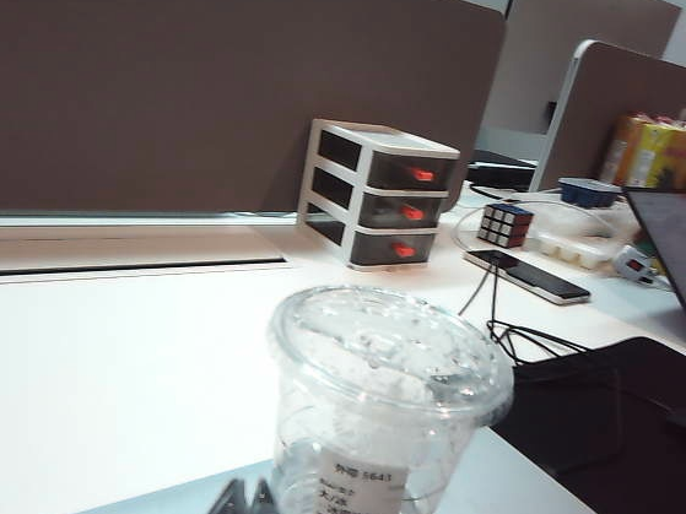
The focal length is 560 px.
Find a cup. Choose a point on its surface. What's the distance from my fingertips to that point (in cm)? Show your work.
Where the fingertips would meet: pixel (249, 501), depth ≈ 9.5 cm
Cup: pixel (389, 380), depth ≈ 18.8 cm
Forward = object depth - fingertip depth = 18.8 - 9.5 = 9.3 cm
Right of the fingertips ≈ 3.8 cm
Down from the fingertips ≈ -0.3 cm
Straight-line distance = √(forward² + right² + down²) = √(9.3² + 3.8² + (-0.3)²) = 10.1 cm
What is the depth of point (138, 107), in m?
0.646
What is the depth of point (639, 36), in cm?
138.7
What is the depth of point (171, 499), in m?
0.284
